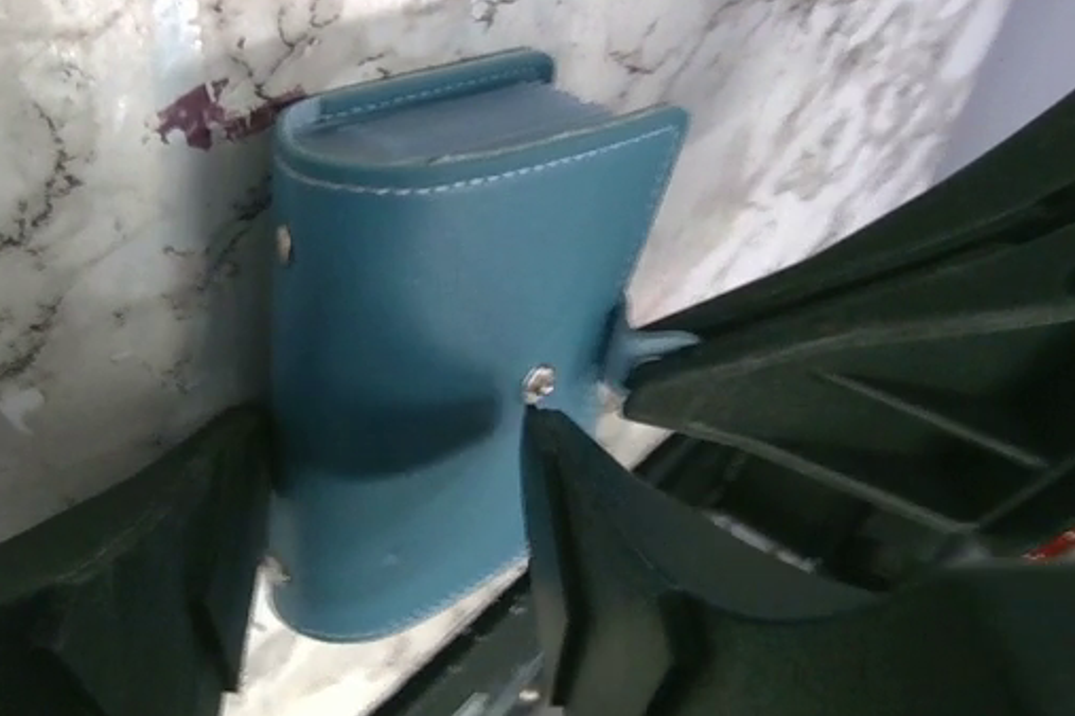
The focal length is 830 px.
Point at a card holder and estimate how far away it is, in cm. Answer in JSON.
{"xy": [465, 210], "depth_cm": 12.1}
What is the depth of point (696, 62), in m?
0.223
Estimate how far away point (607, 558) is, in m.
0.092
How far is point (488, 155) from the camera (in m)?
0.121
